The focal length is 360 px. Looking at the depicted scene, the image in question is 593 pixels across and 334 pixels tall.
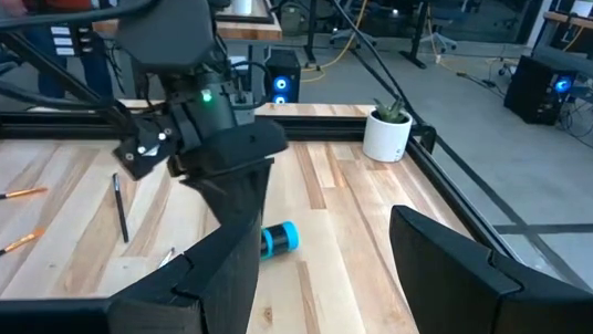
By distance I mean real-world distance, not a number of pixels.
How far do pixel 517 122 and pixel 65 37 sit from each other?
3.365 m

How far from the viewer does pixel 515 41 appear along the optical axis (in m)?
4.752

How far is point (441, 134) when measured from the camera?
283.6 cm

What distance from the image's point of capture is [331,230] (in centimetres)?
46.9

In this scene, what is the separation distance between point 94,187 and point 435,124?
2.905 m

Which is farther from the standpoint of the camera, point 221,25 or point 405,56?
point 405,56

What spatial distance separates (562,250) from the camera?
177.0 cm

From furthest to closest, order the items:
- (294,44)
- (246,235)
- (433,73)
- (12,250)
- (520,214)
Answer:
(294,44) → (433,73) → (520,214) → (12,250) → (246,235)

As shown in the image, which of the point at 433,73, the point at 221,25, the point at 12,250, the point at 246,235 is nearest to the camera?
the point at 246,235

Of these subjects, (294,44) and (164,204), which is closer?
(164,204)

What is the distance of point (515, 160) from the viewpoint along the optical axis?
2.542 metres

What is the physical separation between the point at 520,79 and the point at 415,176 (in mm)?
3334

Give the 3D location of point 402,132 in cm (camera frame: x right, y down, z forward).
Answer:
(17.9, -5.9, 61.1)

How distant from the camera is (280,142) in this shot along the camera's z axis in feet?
0.894

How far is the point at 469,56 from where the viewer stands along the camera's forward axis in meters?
4.839

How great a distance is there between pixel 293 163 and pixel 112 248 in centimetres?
30.0

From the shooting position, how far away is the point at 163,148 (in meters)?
0.291

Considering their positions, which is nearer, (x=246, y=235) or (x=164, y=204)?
(x=246, y=235)

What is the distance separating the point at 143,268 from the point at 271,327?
158 mm

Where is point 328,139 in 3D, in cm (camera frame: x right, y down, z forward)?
(6.0, -5.2, 68.7)

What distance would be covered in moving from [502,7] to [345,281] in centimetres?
540.1

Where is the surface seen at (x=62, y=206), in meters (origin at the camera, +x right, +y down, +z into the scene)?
(-0.306, 0.051, 0.470)

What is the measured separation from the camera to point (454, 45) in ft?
15.769
